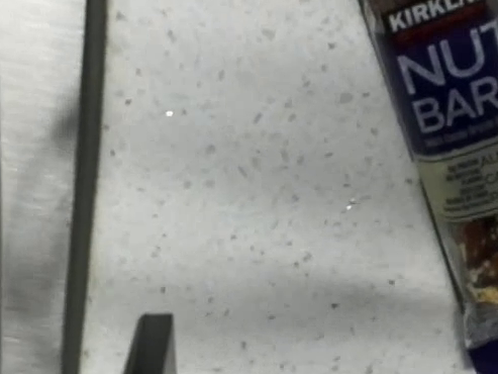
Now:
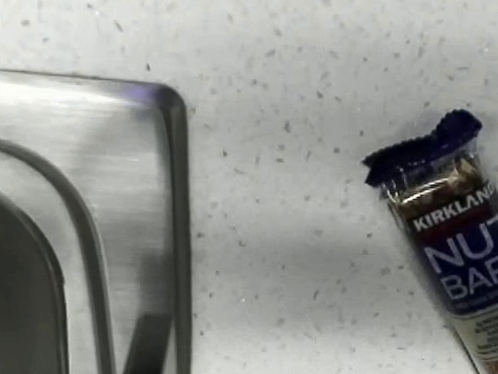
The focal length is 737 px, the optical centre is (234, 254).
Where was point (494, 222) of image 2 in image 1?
[489, 30]
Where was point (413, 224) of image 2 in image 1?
[388, 22]
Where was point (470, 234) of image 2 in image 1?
[457, 42]
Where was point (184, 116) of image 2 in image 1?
out of view
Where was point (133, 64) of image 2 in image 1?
out of view
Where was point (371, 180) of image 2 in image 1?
out of view
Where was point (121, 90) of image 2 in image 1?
out of view
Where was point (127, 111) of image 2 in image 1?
out of view
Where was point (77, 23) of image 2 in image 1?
out of view
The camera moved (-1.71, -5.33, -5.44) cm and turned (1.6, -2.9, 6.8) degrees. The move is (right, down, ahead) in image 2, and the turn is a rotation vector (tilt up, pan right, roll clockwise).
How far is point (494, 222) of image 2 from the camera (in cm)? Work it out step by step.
In image 1: (489, 30)
Lens distortion: small
Without the rotation = (489, 30) rotated by (-1.6, 2.9, -6.8) degrees = (501, 17)
Parallax in y = 17 − 222 = -205 px
Pixels from centre = 17 − 254 = -237 px
Depth = (focal length × move down − pixels from centre × move ahead) ÷ parallax = (737 × (-5.33) − (-237) × (-5.44)) ÷ (-205) = (-3928.21 − 1289.28) ÷ (-205) = -5217.49 ÷ (-205) = 25.5 cm
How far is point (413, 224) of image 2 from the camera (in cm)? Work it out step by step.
In image 1: (388, 22)
Lens distortion: small
Without the rotation = (388, 22) rotated by (-1.6, 2.9, -6.8) degrees = (398, 23)
Parallax in y = 23 − 224 = -201 px
Pixels from centre = 23 − 254 = -231 px
Depth = (focal length × move down − pixels from centre × move ahead) ÷ parallax = (737 × (-5.33) − (-231) × (-5.44)) ÷ (-201) = (-3928.21 − 1256.64) ÷ (-201) = -5184.85 ÷ (-201) = 25.8 cm
